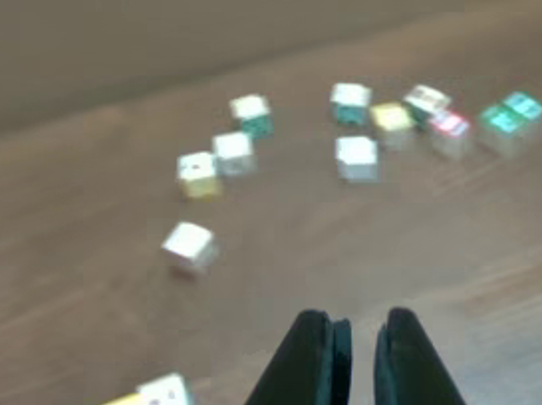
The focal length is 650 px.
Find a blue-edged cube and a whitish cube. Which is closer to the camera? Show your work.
Blue-edged cube: pixel (352, 96), depth ≈ 68.1 cm
Whitish cube: pixel (189, 245), depth ≈ 55.8 cm
Depths: 55.8 < 68.1
Answer: whitish cube
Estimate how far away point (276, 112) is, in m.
0.720
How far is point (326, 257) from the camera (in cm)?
57.3
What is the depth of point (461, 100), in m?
0.711
